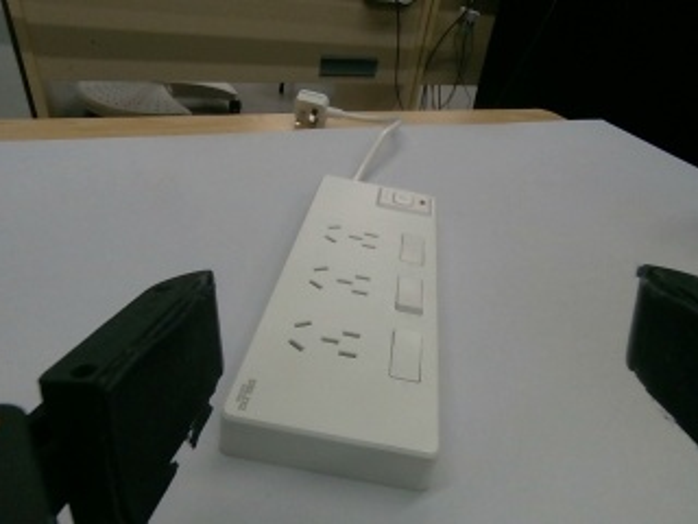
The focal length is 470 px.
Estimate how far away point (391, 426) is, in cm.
18.6
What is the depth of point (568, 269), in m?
0.34
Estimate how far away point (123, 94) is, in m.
1.78
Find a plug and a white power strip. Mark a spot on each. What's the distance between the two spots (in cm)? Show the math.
Plug: at (313, 103), depth ≈ 51.5 cm
White power strip: at (332, 407), depth ≈ 18.8 cm
Difference in the image plane ≈ 23.5 cm
Depth difference = 51.5 − 18.8 = 32.7 cm
Straight-line distance = √(difference in the image plane² + depth difference²) = √(23.5² + 32.7²) = 40.3 cm
